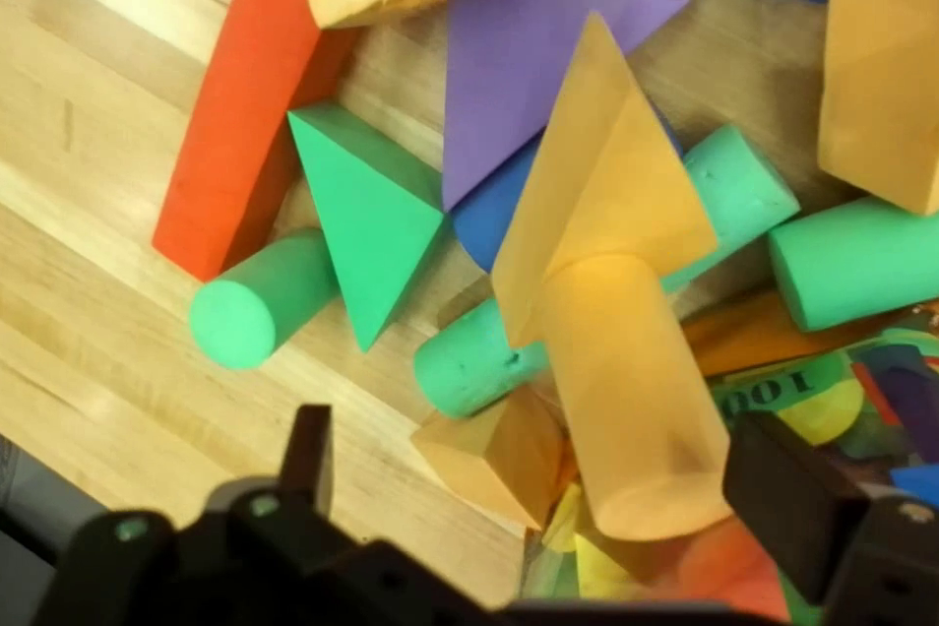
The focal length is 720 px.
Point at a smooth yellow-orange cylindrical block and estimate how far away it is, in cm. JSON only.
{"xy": [642, 416], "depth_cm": 18.4}
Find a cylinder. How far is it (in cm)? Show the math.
Location: (266, 296)
Opposite edges: (243, 262), (290, 336)
Apparent size = √((290 − 243)² + (336 − 262)²) = 88 px
True size ≈ 3.4 cm
Depth = focal length × true size ÷ apparent size = 720 × 3.4 ÷ 88 = 27.8 cm
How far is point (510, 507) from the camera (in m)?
0.28
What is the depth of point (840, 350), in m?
0.22
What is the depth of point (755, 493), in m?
0.15
